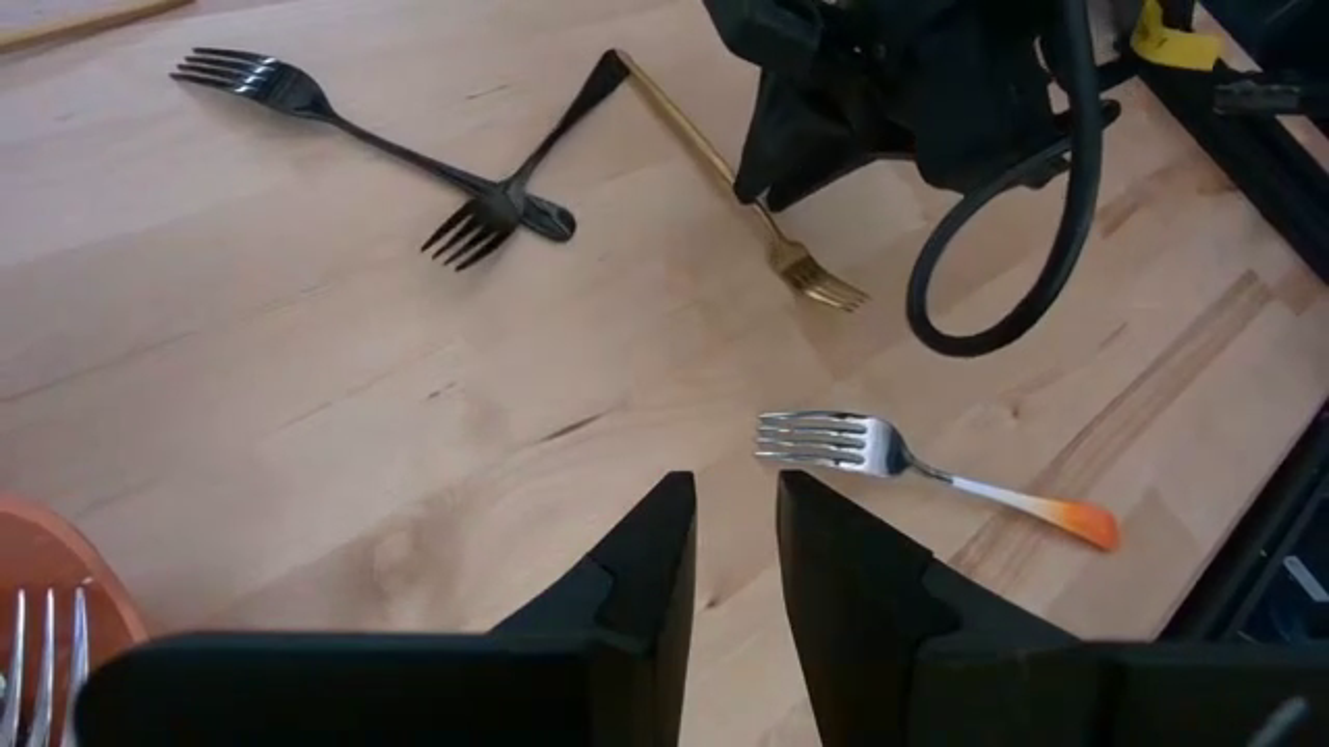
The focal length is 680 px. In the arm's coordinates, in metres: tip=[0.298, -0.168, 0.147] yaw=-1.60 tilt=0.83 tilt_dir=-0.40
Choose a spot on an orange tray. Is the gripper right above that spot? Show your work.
Orange tray: pixel (61, 582)
Spot straight below the gripper: (541, 594)
Offset right in the picture ≈ -0.139 m
Offset up in the picture ≈ -0.003 m
Picture right, in the arm's axes = (cos(yaw), sin(yaw)) = (cos(-1.60), sin(-1.60)) = (-0.029, -1.000)
Picture up, in the arm's axes = (-sin(yaw), cos(yaw)) = (1.000, -0.029)
Move = offset right × picture right + offset up × picture up = -0.139 × (-0.029, -1.000) + (-0.003) × (1.000, -0.029) = (0.001, 0.139) m
New position = tip + move = (0.298, -0.168) + (0.001, 0.139) = (0.299, -0.029) m
Distance to move = √(0.001² + 0.139²) = 0.139 m
Lined up (within 0.02 m)? 0.139 ≥ 0.02, so no
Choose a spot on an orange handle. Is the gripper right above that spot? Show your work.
Orange handle: pixel (1078, 521)
Spot straight below the gripper: (541, 594)
Offset right in the picture ≈ 0.254 m
Offset up in the picture ≈ 0.039 m
Picture right, in the arm's axes = (cos(yaw), sin(yaw)) = (cos(-1.60), sin(-1.60)) = (-0.029, -1.000)
Picture up, in the arm's axes = (-sin(yaw), cos(yaw)) = (1.000, -0.029)
Move = offset right × picture right + offset up × picture up = 0.254 × (-0.029, -1.000) + 0.039 × (1.000, -0.029) = (0.032, -0.255) m
New position = tip + move = (0.298, -0.168) + (0.032, -0.255) = (0.330, -0.423) m
Distance to move = √(0.032² + (-0.255)²) = 0.257 m
Lined up (within 0.02 m)? 0.257 ≥ 0.02, so no
